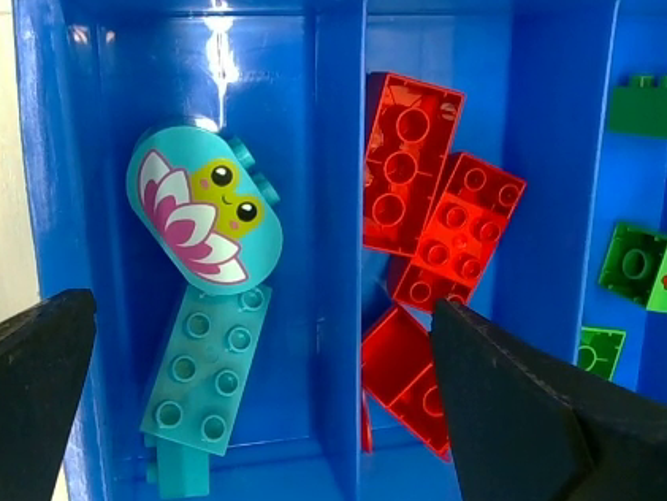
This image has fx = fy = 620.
the spot at x=640, y=45 observed depth: 268 mm
the spot at x=108, y=46 observed depth: 210 mm
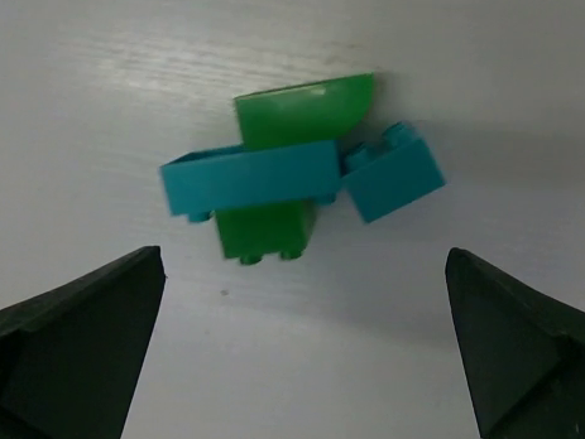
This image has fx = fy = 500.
the spot at x=152, y=391 observed depth: 245 mm
the spot at x=536, y=37 observed depth: 175 mm
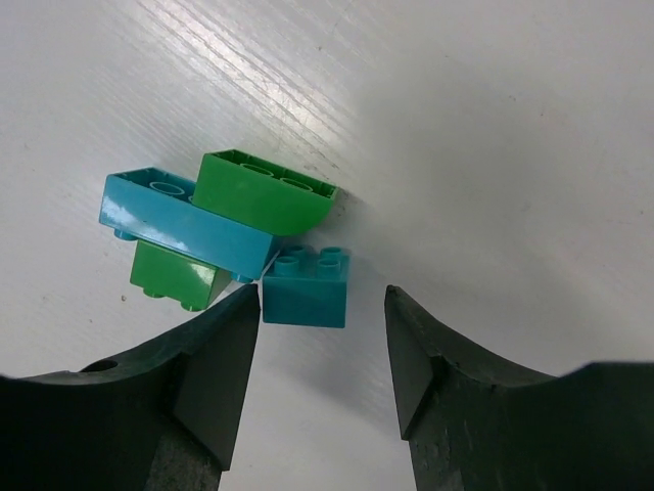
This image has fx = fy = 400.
the spot at x=270, y=412 observed depth: 201 mm
the spot at x=336, y=123 observed depth: 160 mm
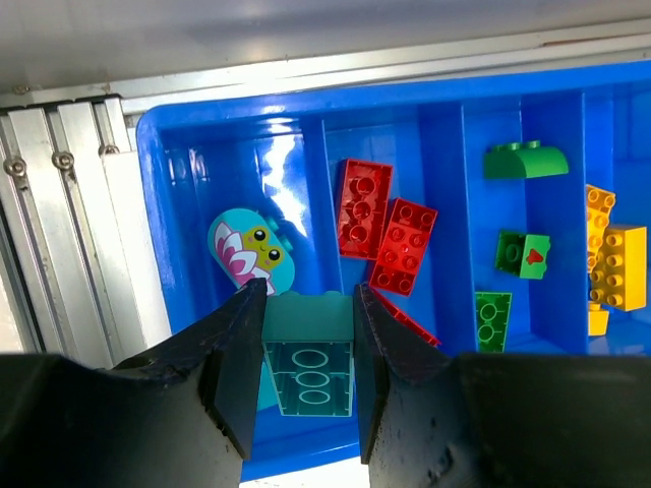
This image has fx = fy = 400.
the spot at x=496, y=255 observed depth: 308 mm
the spot at x=415, y=423 observed depth: 54 mm
